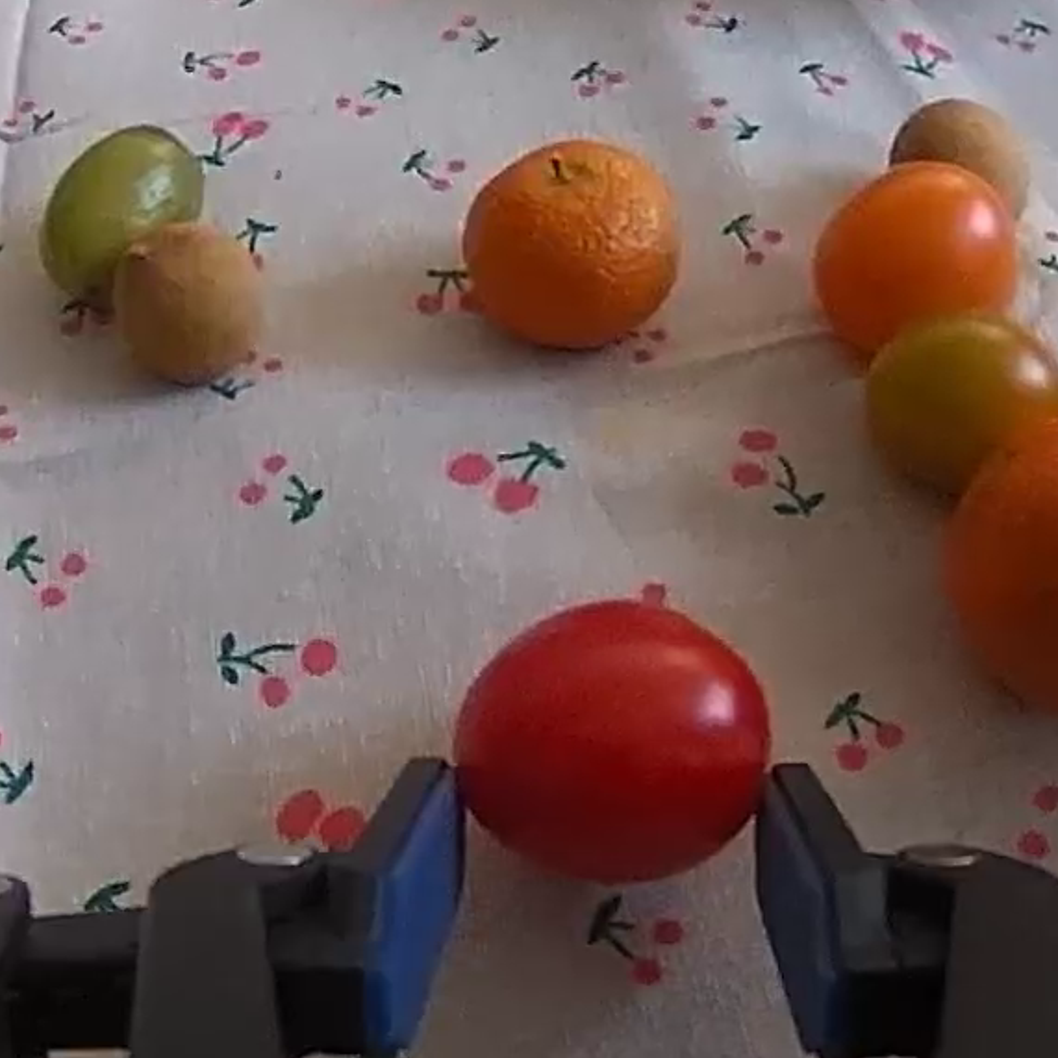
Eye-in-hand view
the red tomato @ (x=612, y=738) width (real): 3 cm
